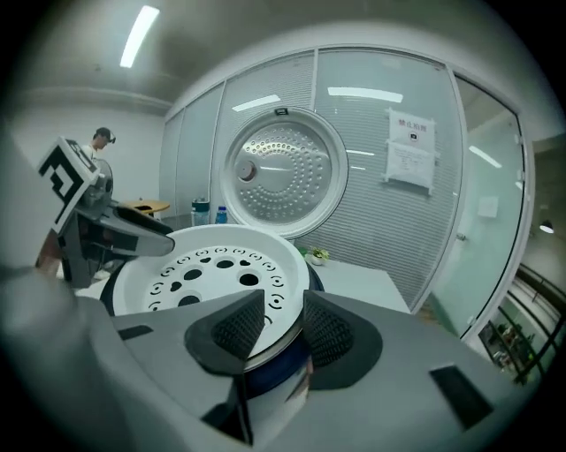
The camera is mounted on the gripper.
What's the z-distance of pixel 256,305 from the camera? Use cm. A rough figure will do. Return JSON.
Answer:
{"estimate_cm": 9}
which is nearer, pixel 285,125 or pixel 244,181
Return JSON.
Answer:
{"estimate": "pixel 285,125"}
Calculate the distance from pixel 241,104 to pixel 239,118. Use cm. A rough figure will do. Return JSON.
Answer:
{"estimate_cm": 16}
Please report the distance between the lens and pixel 239,118. Use cm. A rough figure will do. Return JSON.
Answer:
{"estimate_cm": 105}
Is it pixel 293,234 or pixel 341,170 that's closer to the camera? Return JSON.
Answer:
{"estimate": "pixel 341,170"}
